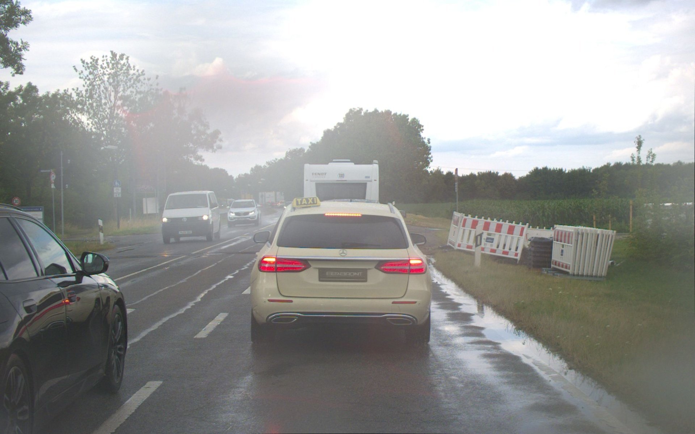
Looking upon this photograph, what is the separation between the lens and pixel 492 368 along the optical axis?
11.4 m

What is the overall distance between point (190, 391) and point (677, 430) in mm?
3738

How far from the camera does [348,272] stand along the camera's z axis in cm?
1173

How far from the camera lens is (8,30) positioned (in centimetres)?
4172

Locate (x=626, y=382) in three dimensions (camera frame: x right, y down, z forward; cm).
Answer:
(224, 135, 989)

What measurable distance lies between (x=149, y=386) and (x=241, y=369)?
4.03 feet

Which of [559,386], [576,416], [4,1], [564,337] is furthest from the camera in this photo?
[4,1]

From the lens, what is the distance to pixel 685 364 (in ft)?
35.4

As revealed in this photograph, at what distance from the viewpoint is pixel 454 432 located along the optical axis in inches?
320

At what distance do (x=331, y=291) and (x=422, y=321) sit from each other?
0.92 meters

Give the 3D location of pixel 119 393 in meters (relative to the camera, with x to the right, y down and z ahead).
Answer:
(-1.76, 1.40, 9.67)

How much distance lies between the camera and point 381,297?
1171 centimetres

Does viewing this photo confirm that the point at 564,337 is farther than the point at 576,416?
Yes

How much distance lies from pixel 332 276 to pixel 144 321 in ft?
14.4

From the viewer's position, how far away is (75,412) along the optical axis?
8507 millimetres

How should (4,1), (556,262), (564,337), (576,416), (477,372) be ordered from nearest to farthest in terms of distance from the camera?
(576,416)
(477,372)
(564,337)
(556,262)
(4,1)

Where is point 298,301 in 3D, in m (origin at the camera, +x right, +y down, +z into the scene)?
(-0.44, 0.84, 11.69)

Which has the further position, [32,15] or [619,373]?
[32,15]

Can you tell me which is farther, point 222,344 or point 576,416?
point 222,344

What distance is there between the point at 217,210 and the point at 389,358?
36.1 m

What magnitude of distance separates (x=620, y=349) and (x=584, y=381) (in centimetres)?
67

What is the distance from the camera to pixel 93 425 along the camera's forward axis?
823 cm

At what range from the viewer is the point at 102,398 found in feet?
28.3
